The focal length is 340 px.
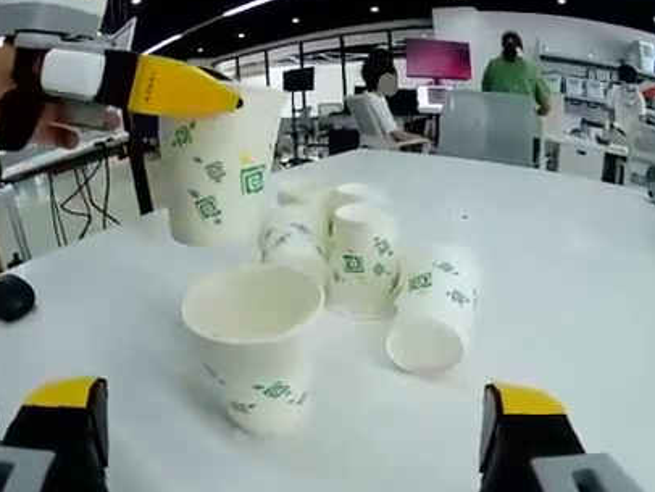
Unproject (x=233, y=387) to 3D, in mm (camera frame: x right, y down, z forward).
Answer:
(-47, 75, 162)

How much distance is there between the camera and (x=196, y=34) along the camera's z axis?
15.257 feet

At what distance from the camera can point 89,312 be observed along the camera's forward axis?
0.928ft

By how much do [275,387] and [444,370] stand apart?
12.5 cm

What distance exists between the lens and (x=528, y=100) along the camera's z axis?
47.41 inches

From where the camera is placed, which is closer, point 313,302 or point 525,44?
point 313,302

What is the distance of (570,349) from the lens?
220 millimetres

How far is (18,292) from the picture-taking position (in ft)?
0.865

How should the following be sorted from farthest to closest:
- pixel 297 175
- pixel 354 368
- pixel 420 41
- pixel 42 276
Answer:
pixel 420 41 → pixel 297 175 → pixel 42 276 → pixel 354 368

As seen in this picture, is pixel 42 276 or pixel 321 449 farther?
pixel 42 276

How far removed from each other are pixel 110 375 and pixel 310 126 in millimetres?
5088

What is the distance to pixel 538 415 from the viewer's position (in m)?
0.075

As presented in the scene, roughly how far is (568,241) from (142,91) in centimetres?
52.7

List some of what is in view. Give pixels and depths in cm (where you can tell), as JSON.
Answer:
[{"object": "upright cup", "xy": [255, 346], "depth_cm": 14.1}, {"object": "table", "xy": [613, 341]}]

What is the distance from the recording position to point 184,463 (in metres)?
0.151

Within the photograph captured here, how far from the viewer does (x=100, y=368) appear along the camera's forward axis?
0.213 meters

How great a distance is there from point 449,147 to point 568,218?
107.8 centimetres

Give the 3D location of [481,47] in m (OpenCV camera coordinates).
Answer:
(2.266, -2.728, 3.857)
